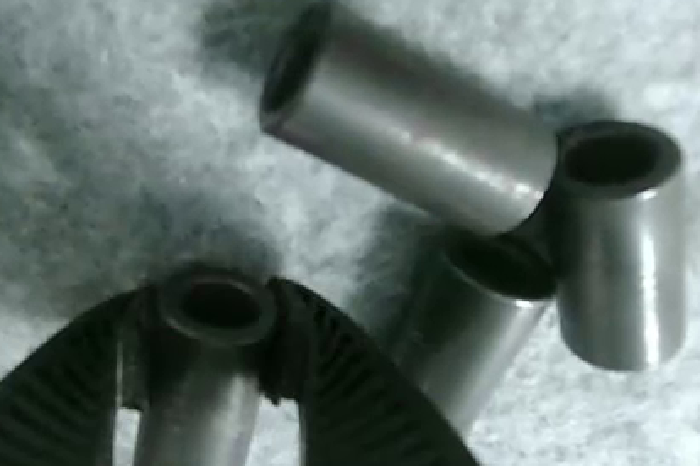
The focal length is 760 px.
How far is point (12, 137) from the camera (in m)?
0.106
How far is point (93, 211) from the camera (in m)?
0.113
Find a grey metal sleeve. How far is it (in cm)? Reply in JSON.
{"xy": [616, 213], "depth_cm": 9.7}
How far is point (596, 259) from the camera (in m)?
0.102
